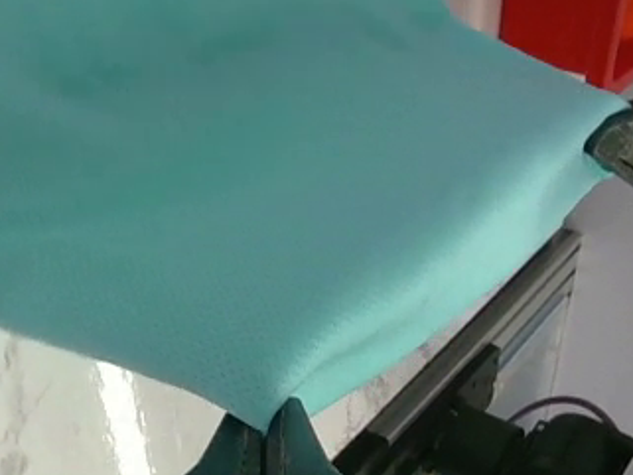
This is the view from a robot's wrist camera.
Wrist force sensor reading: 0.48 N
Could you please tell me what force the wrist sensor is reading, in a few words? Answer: 0.48 N
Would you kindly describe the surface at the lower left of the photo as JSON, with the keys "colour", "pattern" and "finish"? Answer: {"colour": "whitish", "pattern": "marble-like grey markings", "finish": "glossy"}
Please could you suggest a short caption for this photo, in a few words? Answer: Teal cloth held by robot grippers
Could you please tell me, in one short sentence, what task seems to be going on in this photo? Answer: Two grippers seem to be holding up a teal cloth by its corners, perhaps to spread or fold it.
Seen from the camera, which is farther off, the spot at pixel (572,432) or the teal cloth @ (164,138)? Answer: The spot at pixel (572,432)
